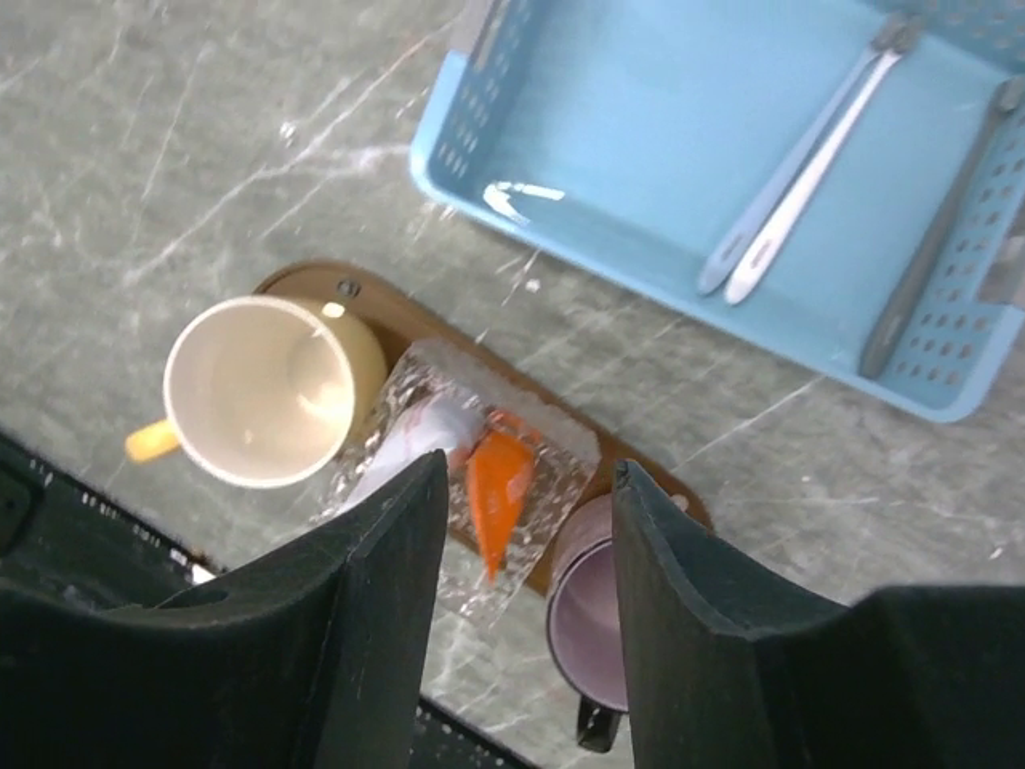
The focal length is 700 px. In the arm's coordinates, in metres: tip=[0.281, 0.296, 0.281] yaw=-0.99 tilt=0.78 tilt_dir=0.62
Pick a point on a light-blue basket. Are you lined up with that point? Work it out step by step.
Light-blue basket: at (622, 111)
Where the gripper would land if it went straight down: (565, 370)
Offset right in the image: about 0.033 m
Offset up in the image: about 0.149 m
Image right, in the arm's axes = (cos(yaw), sin(yaw)) = (cos(-0.99), sin(-0.99)) = (0.549, -0.836)
Image up, in the arm's axes = (-sin(yaw), cos(yaw)) = (0.836, 0.549)
Move = offset right * image right + offset up * image up = 0.033 * (0.549, -0.836) + 0.149 * (0.836, 0.549) = (0.143, 0.054) m
Target = tip + move = (0.281, 0.296) + (0.143, 0.054) = (0.424, 0.350) m
Distance to move = sqrt(0.143^2 + 0.054^2) = 0.153 m
Lined up (within 0.02 m)? 0.153 >= 0.02, so no
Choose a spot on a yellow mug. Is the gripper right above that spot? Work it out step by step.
Yellow mug: at (277, 369)
Where the gripper would land if it went straight down: (565, 370)
Offset right in the image: about -0.151 m
Offset up in the image: about 0.006 m
Image right, in the arm's axes = (cos(yaw), sin(yaw)) = (cos(-0.99), sin(-0.99)) = (0.549, -0.836)
Image up, in the arm's axes = (-sin(yaw), cos(yaw)) = (0.836, 0.549)
Move = offset right * image right + offset up * image up = -0.151 * (0.549, -0.836) + 0.006 * (0.836, 0.549) = (-0.078, 0.130) m
Target = tip + move = (0.281, 0.296) + (-0.078, 0.130) = (0.203, 0.426) m
Distance to move = sqrt((-0.078)^2 + 0.130^2) = 0.152 m
Lined up (within 0.02 m)? 0.152 >= 0.02, so no
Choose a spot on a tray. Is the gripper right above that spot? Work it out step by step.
Tray: at (329, 281)
Where the gripper would land if it went straight down: (565, 370)
Offset right in the image: about -0.131 m
Offset up in the image: about 0.052 m
Image right, in the arm's axes = (cos(yaw), sin(yaw)) = (cos(-0.99), sin(-0.99)) = (0.549, -0.836)
Image up, in the arm's axes = (-sin(yaw), cos(yaw)) = (0.836, 0.549)
Move = offset right * image right + offset up * image up = -0.131 * (0.549, -0.836) + 0.052 * (0.836, 0.549) = (-0.028, 0.138) m
Target = tip + move = (0.281, 0.296) + (-0.028, 0.138) = (0.253, 0.434) m
Distance to move = sqrt((-0.028)^2 + 0.138^2) = 0.141 m
Lined up (within 0.02 m)? 0.141 >= 0.02, so no
